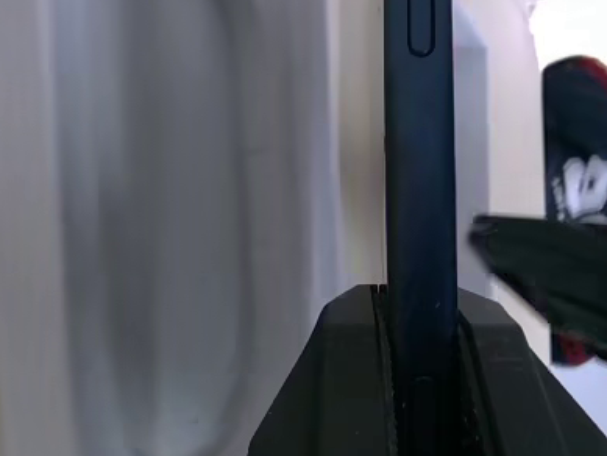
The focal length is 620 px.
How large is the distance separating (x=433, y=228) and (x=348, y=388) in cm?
2.1

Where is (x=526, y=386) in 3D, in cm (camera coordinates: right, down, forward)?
(2.5, 1.7, 6.5)

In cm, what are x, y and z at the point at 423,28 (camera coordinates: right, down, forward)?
(1.5, -2.5, 7.6)

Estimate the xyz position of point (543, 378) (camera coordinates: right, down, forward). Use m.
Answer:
(0.027, 0.017, 0.067)

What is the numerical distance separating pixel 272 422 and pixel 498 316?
3.3 cm

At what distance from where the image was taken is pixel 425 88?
0.075 metres

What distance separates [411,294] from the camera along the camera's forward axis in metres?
0.072

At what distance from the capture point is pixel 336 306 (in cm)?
8.7

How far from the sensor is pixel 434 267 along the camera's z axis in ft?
0.238

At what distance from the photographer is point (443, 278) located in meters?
0.072

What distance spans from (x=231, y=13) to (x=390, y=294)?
0.352 feet

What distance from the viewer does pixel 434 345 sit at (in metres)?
0.071

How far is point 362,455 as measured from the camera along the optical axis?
0.059 m

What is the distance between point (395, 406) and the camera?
7.1cm

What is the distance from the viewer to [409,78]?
0.248ft
